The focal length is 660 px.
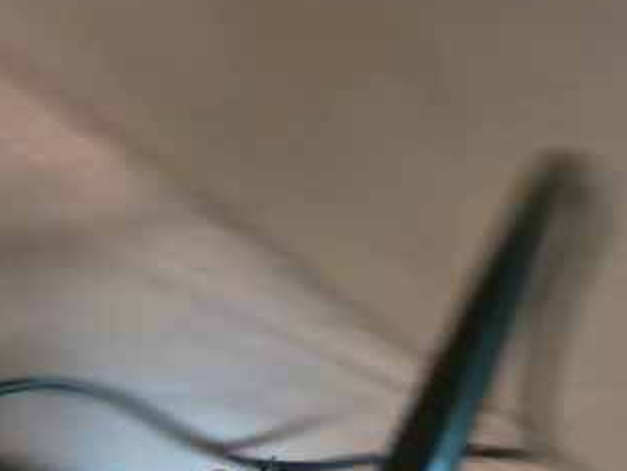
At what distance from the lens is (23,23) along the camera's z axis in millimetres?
268

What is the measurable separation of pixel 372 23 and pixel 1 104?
178 mm

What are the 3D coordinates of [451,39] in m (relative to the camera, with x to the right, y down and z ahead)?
(0.037, -0.053, 0.188)

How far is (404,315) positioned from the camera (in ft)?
1.060

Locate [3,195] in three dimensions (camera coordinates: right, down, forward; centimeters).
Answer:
(-13.3, -1.7, 27.3)

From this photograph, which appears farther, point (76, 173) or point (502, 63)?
point (76, 173)

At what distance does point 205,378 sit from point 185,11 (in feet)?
0.509

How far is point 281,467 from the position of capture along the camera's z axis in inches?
11.60

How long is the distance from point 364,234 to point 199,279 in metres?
0.079

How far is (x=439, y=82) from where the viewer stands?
201 mm

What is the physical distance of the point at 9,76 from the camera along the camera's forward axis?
28.9 centimetres

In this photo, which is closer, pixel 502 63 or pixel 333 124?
pixel 502 63

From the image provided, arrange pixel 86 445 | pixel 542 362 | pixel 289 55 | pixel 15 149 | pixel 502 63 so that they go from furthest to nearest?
pixel 542 362 → pixel 15 149 → pixel 86 445 → pixel 289 55 → pixel 502 63

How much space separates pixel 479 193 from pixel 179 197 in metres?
0.142

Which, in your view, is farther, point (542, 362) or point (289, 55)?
point (542, 362)

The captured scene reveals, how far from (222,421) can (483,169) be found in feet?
0.513

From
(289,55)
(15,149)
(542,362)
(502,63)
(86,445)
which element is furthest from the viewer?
(542,362)

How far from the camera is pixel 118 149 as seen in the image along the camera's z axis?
0.302 metres

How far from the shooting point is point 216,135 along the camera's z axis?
0.271 m

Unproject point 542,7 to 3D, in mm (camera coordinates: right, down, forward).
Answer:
(55, -56, 170)

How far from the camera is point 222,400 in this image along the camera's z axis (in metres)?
0.291

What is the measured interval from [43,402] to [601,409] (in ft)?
0.826

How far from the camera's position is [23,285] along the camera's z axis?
0.875 ft
